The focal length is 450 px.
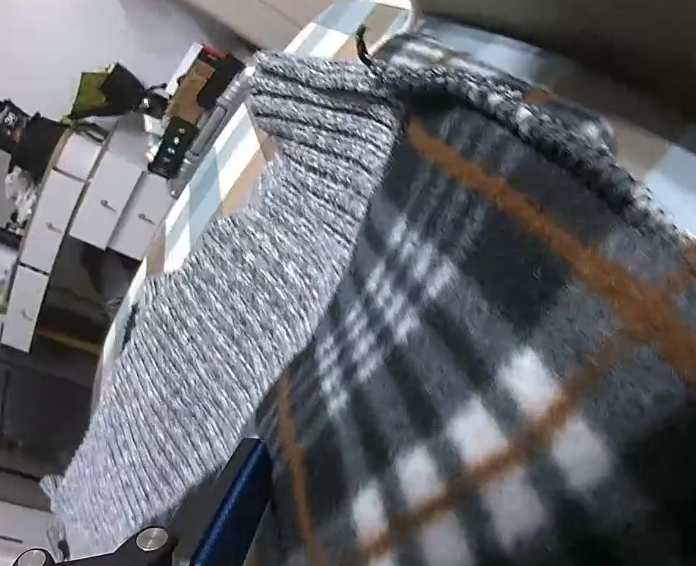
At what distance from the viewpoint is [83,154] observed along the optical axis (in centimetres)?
121.5

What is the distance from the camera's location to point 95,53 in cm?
128.5

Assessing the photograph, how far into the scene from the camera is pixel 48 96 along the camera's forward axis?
4.267 feet

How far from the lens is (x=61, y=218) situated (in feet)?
4.13

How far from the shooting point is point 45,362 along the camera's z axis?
5.084 feet

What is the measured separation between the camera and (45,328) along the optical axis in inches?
62.51

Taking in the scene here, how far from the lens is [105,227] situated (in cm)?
133.8

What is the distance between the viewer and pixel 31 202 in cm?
119.7
